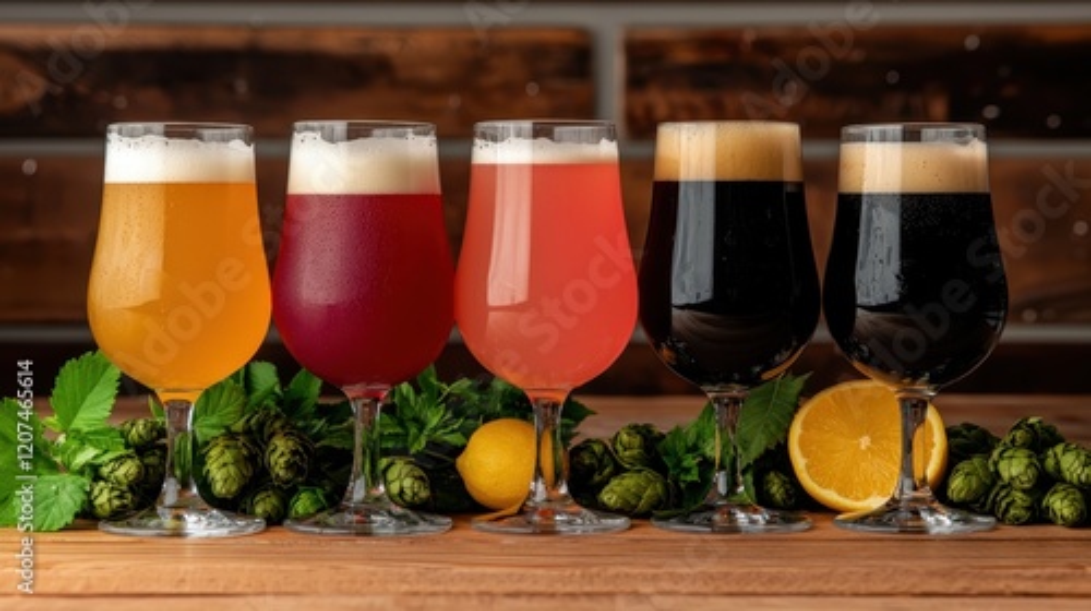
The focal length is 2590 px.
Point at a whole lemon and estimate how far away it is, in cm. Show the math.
Location: (498, 463)
Edges: (487, 507), (511, 420)
Apparent size = √((511 − 487)² + (507 − 420)²) = 90 px
True size ≈ 4.2 cm
Depth = focal length × true size ÷ apparent size = 2590 × 4.2 ÷ 90 = 120.9 cm
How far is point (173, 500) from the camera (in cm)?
116.5
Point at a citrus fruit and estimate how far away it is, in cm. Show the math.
Location: (858, 446)
Edges: (788, 448), (945, 441)
Apparent size = √((945 − 788)² + (448 − 441)²) = 157 px
True size ≈ 7.3 cm
Depth = focal length × true size ÷ apparent size = 2590 × 7.3 ÷ 157 = 120.4 cm
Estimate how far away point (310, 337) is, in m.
1.176
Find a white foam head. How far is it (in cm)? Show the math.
Location: (727, 151)
Edges: (655, 151), (799, 151)
Apparent size = 799 − 655 = 144 px
True size ≈ 6.6 cm
Depth = focal length × true size ÷ apparent size = 2590 × 6.6 ÷ 144 = 118.7 cm
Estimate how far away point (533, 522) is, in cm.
115.0
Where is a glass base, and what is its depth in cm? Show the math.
Location: (184, 524)
Edges: (99, 524), (265, 522)
Apparent size = √((265 − 99)² + (524 − 522)²) = 166 px
True size ≈ 7.4 cm
Depth = focal length × true size ÷ apparent size = 2590 × 7.4 ÷ 166 = 115.5 cm
